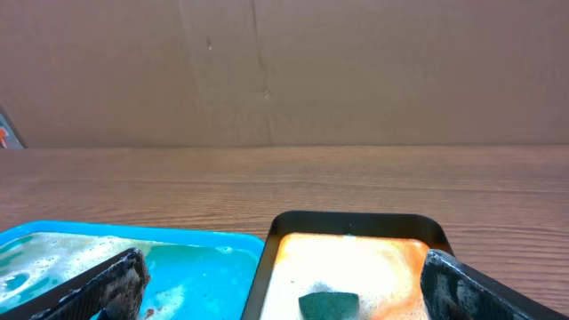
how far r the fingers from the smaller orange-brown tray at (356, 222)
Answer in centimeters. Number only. 27.4
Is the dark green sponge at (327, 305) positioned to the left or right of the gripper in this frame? right
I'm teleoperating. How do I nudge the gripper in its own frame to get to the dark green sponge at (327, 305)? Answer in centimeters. 3.9 right, 14.7 down and 10.1 forward
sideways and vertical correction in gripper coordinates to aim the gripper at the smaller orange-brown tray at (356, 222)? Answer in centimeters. 8.8 right and 14.4 down
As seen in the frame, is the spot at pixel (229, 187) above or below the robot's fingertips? above
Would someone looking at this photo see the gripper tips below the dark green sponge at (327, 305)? no
